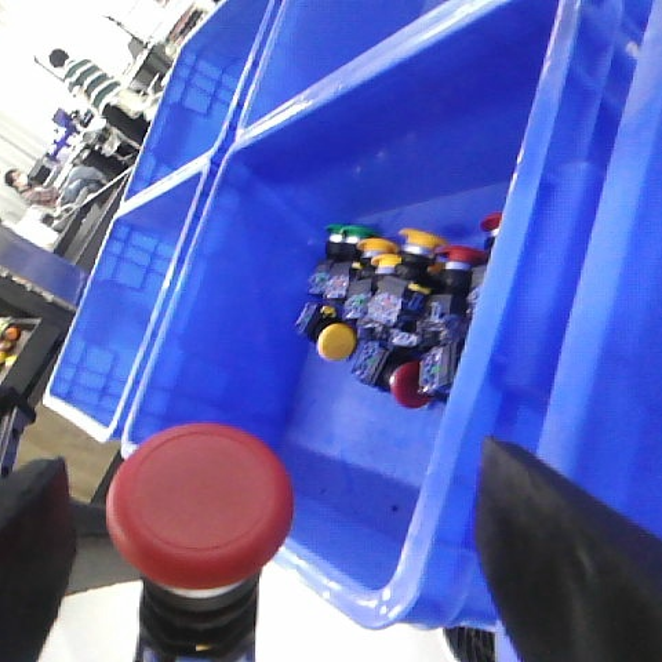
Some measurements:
Prompt: how far forward along the gripper's axis is the blue crate @ column 479, row 130 relative to the finger tips
(Unit: inches) Roughly is fine. Return JSON.
Response: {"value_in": 16}

Prompt: Is the red button @ column 200, row 502 inside 2 inches of the manipulator's finger tips? Return JSON.
Response: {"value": true}

Prompt: In order to align with the blue crate @ column 479, row 130, should the arm translate left or right? Return JSON.
Response: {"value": "right"}

Prompt: I'm the arm. In my wrist camera, how far is the blue crate @ column 479, row 130 above or below where I'm pointing, in inches? Roughly is fine. Return JSON. Positive means down.
Response: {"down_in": -1}

